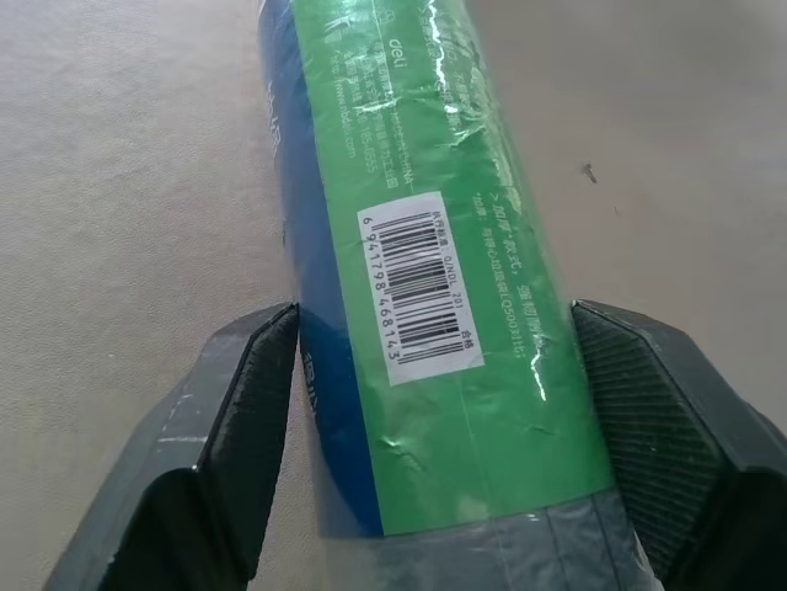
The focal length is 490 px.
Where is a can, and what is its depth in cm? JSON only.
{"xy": [429, 309], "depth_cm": 7.6}
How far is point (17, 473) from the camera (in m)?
0.094
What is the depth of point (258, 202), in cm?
12.7
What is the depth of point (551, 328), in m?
0.081
